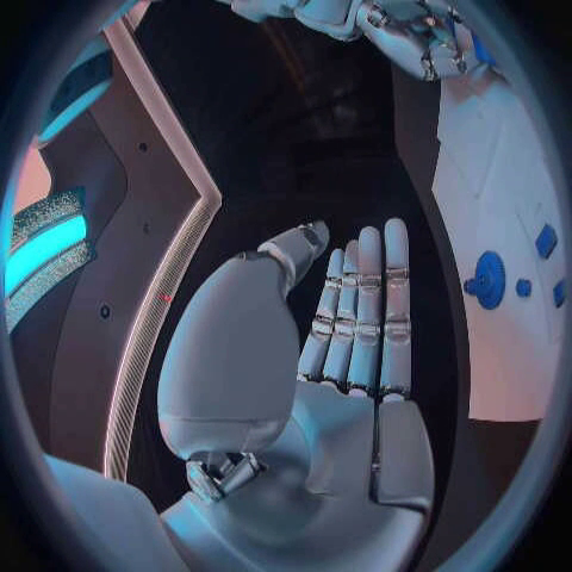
Compute the depth of point (155, 172) in camera coordinates.
about 40.8 inches
how far is it point (172, 173) to point (187, 187)
about 8.1 inches
i need the depth for point (165, 292)
about 44.4 inches
For this image, determine the depth of point (178, 156).
about 48.1 inches
